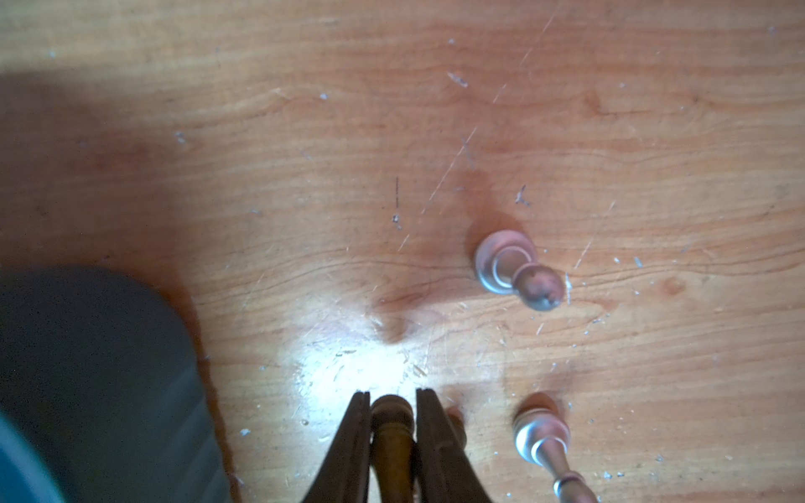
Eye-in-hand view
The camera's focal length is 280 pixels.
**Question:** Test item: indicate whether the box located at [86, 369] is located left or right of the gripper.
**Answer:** Compared with the jaws, the box located at [86, 369] is off to the left.

